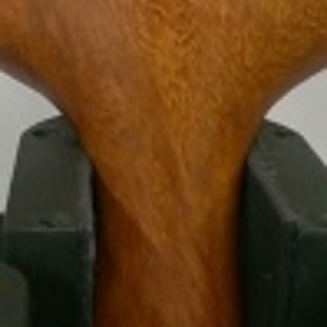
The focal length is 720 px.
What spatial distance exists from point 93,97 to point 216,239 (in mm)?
25

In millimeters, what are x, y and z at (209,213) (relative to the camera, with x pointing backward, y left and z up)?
(-95, -6, -7)

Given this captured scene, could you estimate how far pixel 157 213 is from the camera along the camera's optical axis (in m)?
0.094

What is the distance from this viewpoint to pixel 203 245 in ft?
0.309

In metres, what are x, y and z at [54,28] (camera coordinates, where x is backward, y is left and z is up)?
(-0.096, 0.015, 0.018)

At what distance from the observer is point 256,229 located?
0.092m

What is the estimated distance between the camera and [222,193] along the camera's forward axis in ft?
0.316

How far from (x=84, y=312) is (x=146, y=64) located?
34mm

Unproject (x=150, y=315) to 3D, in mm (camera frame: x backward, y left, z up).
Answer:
(-93, 2, -20)

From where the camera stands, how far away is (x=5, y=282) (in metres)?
0.076

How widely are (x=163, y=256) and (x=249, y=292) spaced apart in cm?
1.2

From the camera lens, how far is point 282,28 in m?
0.098

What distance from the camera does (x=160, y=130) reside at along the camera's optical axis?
95 mm

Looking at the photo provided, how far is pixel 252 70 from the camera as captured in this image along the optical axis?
0.097 metres

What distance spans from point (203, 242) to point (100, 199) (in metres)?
0.015

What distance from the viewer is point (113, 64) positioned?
0.313 ft
